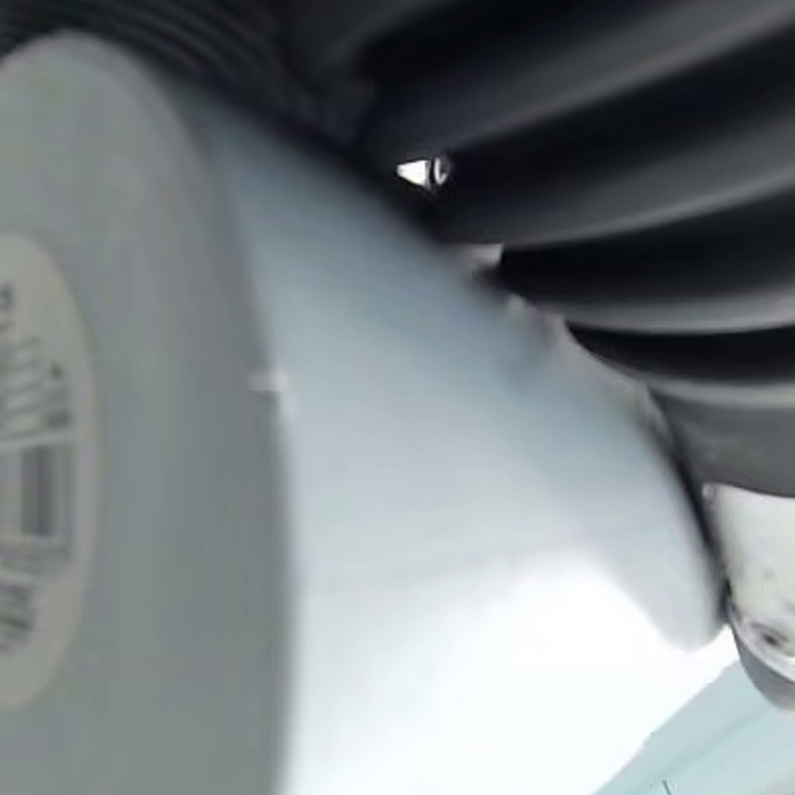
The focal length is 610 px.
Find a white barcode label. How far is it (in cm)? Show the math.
Location: (15, 430)
Edge pixels: (12, 236), (12, 706)
Size in pixels = 706 - 236 = 470 px
Actual size ≈ 5.0 cm
Distance from the camera = focal length × actual size / size in pixels = 610 × 5.0 / 470 = 6.5 cm
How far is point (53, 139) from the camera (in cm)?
6.3
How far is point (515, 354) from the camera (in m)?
0.068
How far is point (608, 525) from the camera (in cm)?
7.1
